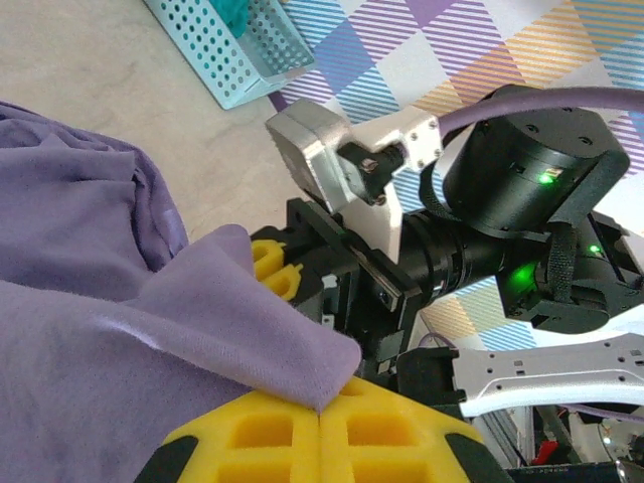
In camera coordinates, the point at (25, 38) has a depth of 37.5 cm.
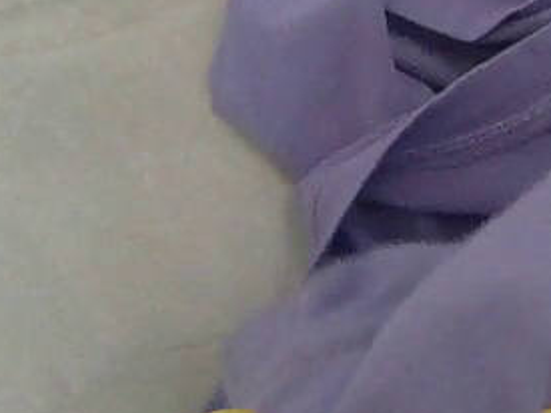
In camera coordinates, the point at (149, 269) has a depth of 21.7 cm.
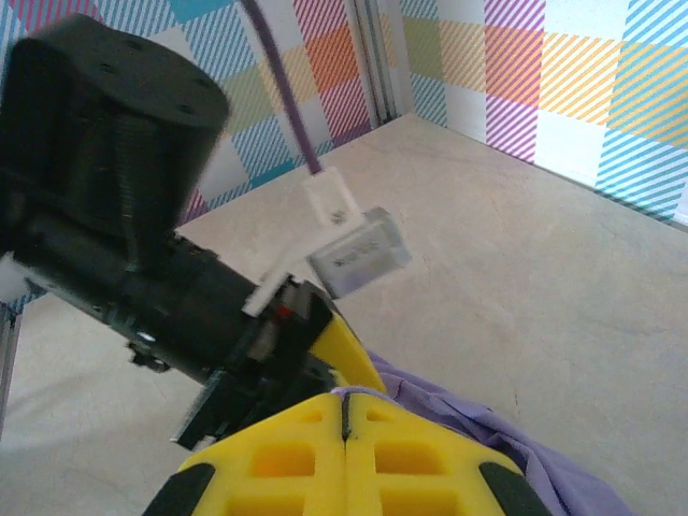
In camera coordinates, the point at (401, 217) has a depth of 54.6 cm.
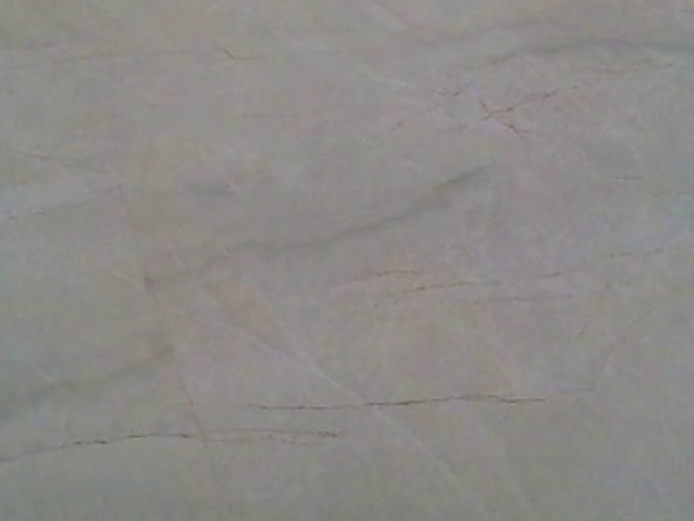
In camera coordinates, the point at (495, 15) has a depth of 26.3 cm.
